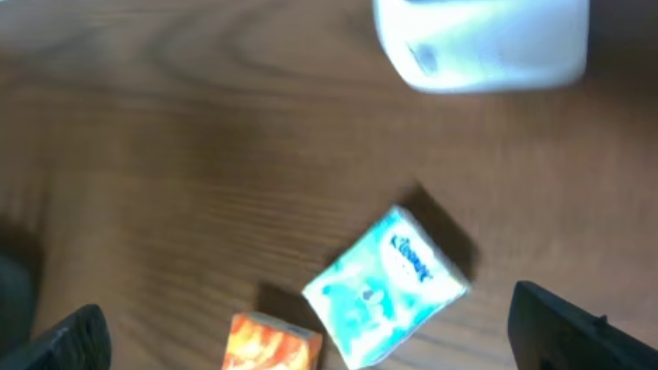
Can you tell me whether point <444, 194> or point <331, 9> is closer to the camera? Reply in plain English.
Point <444, 194> and point <331, 9> differ in depth, and the closer of them is point <444, 194>.
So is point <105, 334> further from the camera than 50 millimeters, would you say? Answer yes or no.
Yes.
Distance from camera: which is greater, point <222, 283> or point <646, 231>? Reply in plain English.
Looking at point <222, 283> and point <646, 231>, the one further back is point <222, 283>.
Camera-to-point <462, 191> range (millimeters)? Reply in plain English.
In this image, the depth of point <462, 191> is roughly 253 millimeters.
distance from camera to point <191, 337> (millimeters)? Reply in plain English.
The estimated depth of point <191, 337> from the camera is 323 millimeters.
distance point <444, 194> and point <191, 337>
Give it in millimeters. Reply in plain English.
As the crow flies, point <444, 194> to point <191, 337> is 203 millimeters.
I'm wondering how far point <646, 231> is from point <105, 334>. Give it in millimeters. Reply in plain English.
The direct distance between point <105, 334> and point <646, 231> works out to 225 millimeters.
